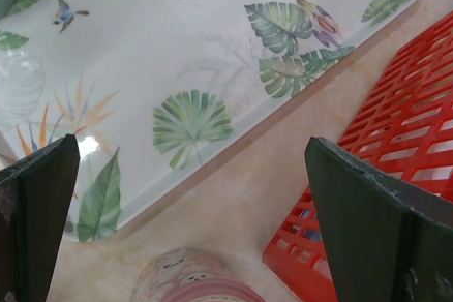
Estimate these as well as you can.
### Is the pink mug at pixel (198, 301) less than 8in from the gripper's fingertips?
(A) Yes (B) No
(A) Yes

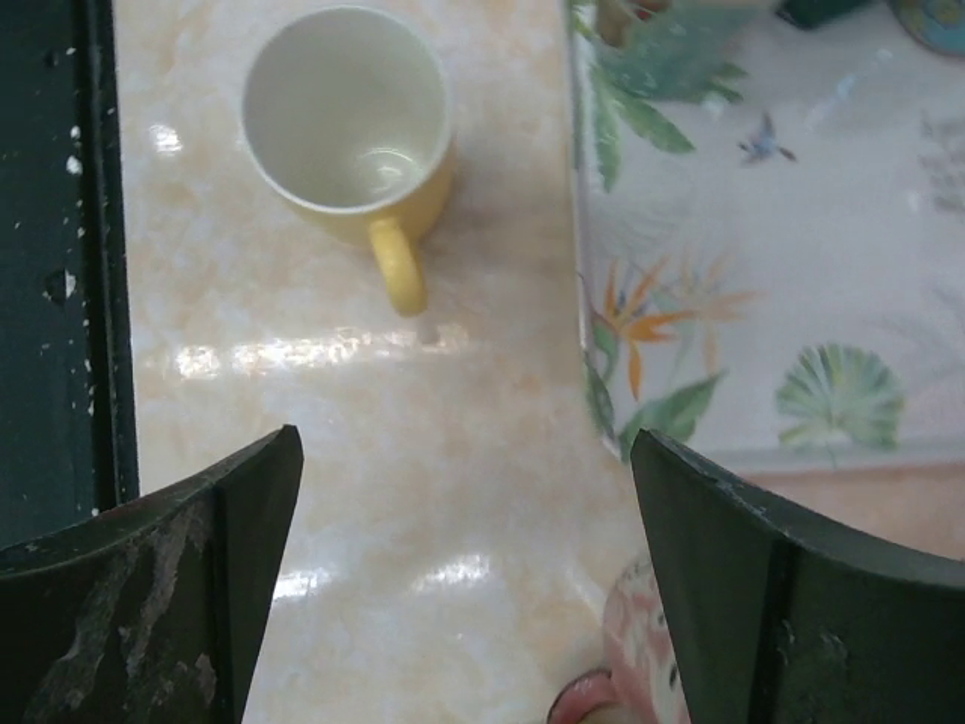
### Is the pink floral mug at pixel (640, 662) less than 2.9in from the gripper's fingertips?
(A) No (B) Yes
(A) No

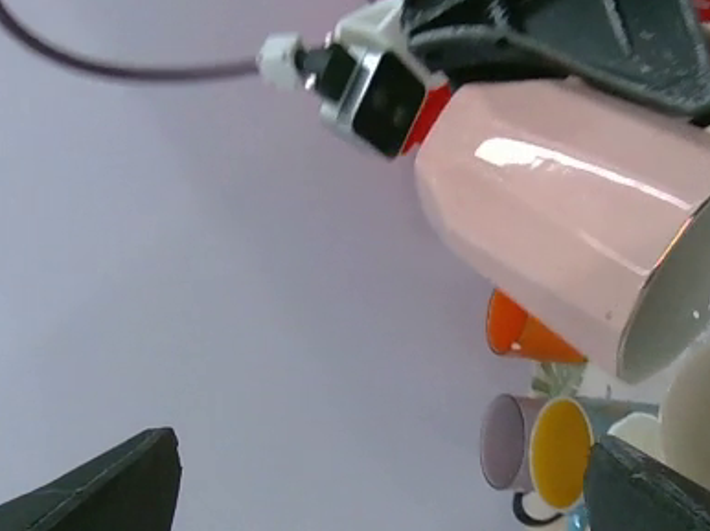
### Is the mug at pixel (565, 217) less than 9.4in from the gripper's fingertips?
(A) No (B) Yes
(B) Yes

